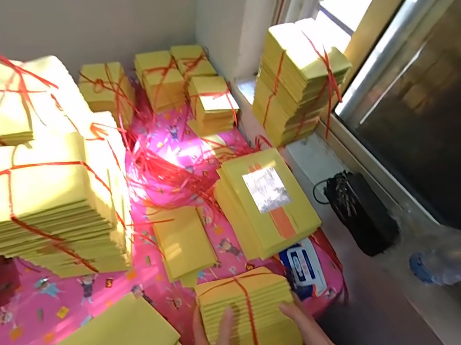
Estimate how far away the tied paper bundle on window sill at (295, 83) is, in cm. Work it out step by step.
Edge pixels: (301, 19), (301, 138)
Actual size: about 31.1 cm
Apparent size = 138 - 19 = 119 px
Focal length: about 250 px
Distance = focal length * actual size / apparent size = 250 * 31.1 / 119 = 65.3 cm
